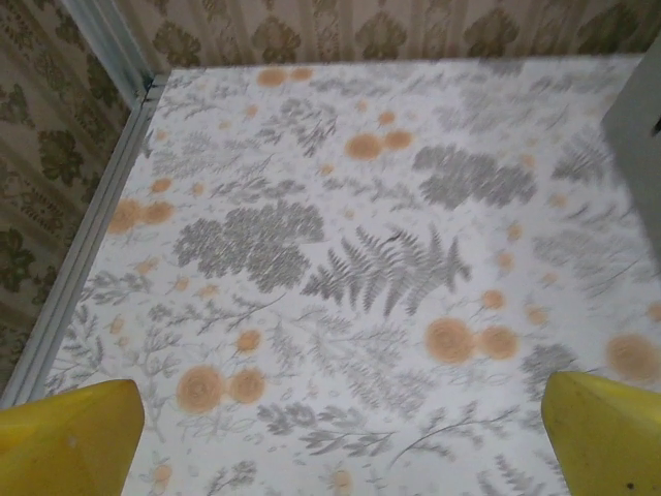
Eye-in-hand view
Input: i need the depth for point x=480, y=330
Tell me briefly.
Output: 34.8 cm from the camera.
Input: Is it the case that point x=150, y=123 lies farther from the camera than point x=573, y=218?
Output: Yes
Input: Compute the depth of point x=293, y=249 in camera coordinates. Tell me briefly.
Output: Its depth is about 40.4 cm.
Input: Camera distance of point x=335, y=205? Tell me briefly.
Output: It's about 42.7 cm away.
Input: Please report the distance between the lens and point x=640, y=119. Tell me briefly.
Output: That's 38.7 cm.
